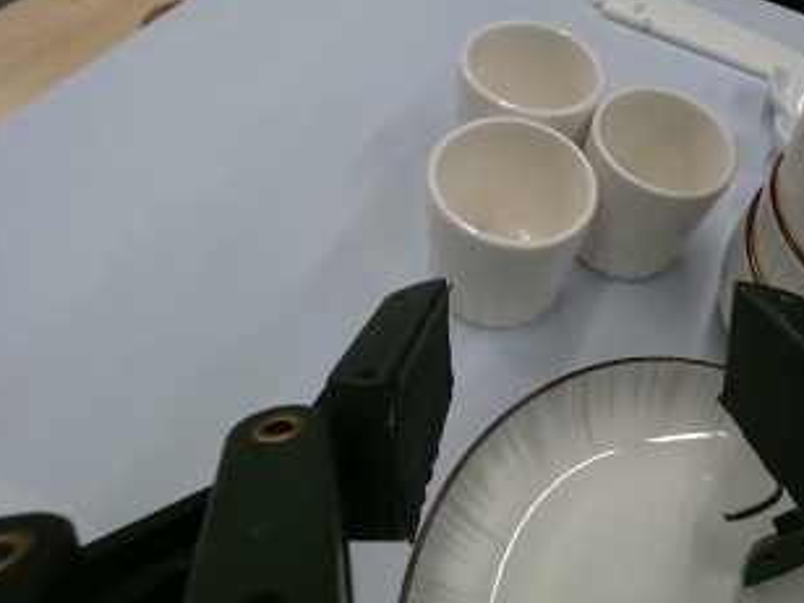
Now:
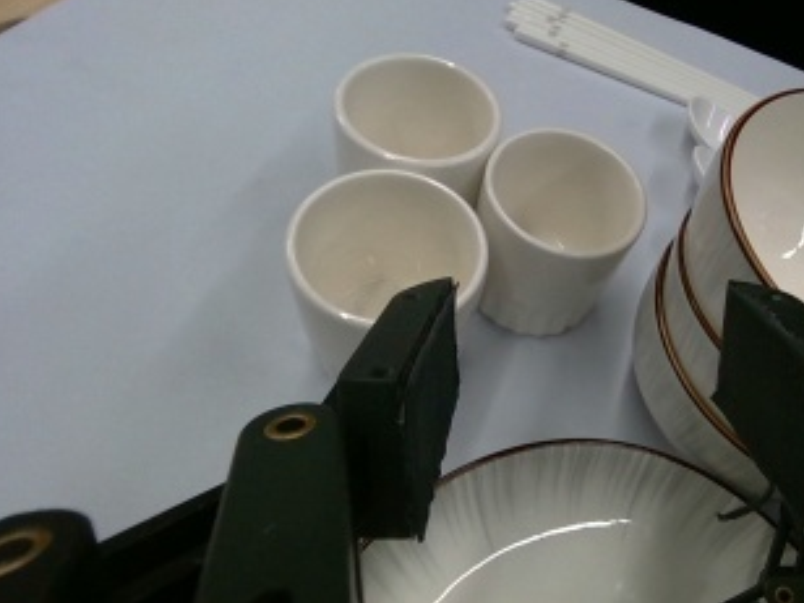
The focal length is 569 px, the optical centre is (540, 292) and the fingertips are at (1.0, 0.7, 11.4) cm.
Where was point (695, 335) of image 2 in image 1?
[787, 261]
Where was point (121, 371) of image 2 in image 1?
[276, 288]
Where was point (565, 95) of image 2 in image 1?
[650, 67]
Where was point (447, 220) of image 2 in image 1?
[560, 162]
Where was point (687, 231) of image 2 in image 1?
[778, 175]
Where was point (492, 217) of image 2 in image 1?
[599, 161]
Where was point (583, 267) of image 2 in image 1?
[678, 209]
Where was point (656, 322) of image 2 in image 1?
[747, 256]
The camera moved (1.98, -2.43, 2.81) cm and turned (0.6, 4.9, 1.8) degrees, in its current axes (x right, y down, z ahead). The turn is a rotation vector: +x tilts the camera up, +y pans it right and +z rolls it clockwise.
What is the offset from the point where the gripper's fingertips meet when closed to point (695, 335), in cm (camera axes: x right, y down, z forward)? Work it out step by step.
In image 1: (787, 261)
Lens distortion: small
With the camera's turn undone = (787, 261) rotated by (-0.6, -4.9, -1.8) degrees = (730, 261)
Disparity in y = 261 − 335 = -74 px
Pixels from centre = 261 − 292 = -31 px
Depth = (focal length × move down − pixels from centre × move ahead) / disparity = (569 × (-2.43) − (-31) × 2.81) / (-74) = (-1382.67 − (-87.11)) / (-74) = -1295.56 / (-74) = 17.5 cm
Right of the camera = (x − centre x) × depth / focal length = (695 − 540) × 17.5 / 569 = 4.8 cm
Down from the camera = (y − centre y) × depth / focal length = (335 − 292) × 17.5 / 569 = 1.3 cm
Offset = (right, down, depth) − fingertips = (4.8, 1.3, 17.5) − (1.0, 0.7, 11.4) = (3.8, 0.6, 6.1) cm
Is that point where the fingertips would close? no
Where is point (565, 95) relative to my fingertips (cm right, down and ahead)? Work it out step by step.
In image 1: (650, 67)
Lens distortion: small
With the camera's turn undone = (650, 67) rotated by (-0.6, -4.9, -1.8) degrees = (593, 74)
Disparity in x = 593 − 565 = 28 px
Pixels from centre = 593 − 540 = 53 px
Depth = (focal length × move right − pixels from centre × move ahead) / disparity = (569 × 1.98 − 53 × 2.81) / 28 = (1126.62 − 148.93) / 28 = 977.69 / 28 = 34.9 cm
Right of the camera = (x − centre x) × depth / focal length = (565 − 540) × 34.9 / 569 = 1.5 cm
Down from the camera = (y − centre y) × depth / focal length = (95 − 292) × 34.9 / 569 = -12.1 cm
Offset = (right, down, depth) − fingertips = (1.5, -12.1, 34.9) − (1.0, 0.7, 11.4) = (0.5, -12.8, 23.5) cm
Is that point where the fingertips would close? no
